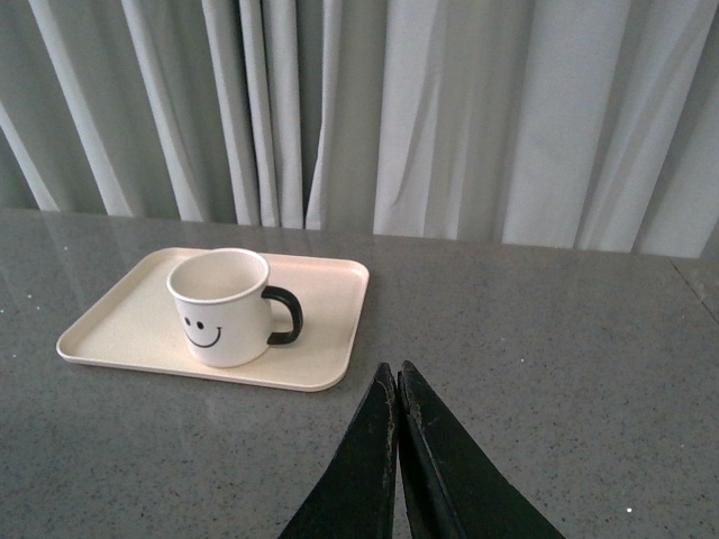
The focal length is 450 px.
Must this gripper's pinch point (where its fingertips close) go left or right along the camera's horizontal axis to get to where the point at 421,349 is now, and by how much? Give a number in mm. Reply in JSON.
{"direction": "right", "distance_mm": 57}

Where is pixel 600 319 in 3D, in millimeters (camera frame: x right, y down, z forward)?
(275, 51, 508)

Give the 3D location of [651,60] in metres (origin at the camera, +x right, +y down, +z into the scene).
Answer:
(0.314, -0.232, 0.477)

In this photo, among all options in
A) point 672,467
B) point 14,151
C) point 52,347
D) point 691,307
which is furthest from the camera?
point 14,151

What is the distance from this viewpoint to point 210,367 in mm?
440

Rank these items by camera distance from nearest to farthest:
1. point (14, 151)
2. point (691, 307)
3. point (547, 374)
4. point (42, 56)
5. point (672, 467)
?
point (672, 467)
point (547, 374)
point (691, 307)
point (42, 56)
point (14, 151)

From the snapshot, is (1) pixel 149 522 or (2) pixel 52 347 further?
(2) pixel 52 347

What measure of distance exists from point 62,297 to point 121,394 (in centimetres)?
21.8

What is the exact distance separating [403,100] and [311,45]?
13.8cm

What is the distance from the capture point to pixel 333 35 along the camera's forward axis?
1.729 ft

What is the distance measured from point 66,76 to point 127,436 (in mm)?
526

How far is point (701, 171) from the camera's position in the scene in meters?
0.545

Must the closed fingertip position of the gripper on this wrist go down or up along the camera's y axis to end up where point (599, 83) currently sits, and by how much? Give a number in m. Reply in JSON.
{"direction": "up", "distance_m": 0.235}

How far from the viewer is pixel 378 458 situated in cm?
6.9

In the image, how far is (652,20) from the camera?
0.462 meters

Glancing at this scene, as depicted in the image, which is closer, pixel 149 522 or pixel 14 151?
pixel 149 522

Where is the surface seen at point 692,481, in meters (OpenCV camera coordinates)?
(0.253, 0.157, 0.337)

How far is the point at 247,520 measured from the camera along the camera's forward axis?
0.314 meters

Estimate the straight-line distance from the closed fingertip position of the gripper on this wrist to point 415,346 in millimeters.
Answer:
376

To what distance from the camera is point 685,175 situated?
21.82 inches

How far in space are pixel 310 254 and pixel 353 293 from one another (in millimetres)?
119

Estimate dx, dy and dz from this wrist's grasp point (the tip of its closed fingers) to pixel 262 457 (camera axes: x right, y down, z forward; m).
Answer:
(-0.086, 0.124, 0.257)

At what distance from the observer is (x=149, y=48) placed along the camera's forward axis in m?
0.577

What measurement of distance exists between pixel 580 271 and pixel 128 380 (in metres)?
0.554

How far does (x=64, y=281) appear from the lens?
0.581 meters

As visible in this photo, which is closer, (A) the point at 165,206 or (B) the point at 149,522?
(B) the point at 149,522

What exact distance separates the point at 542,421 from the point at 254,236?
478 millimetres
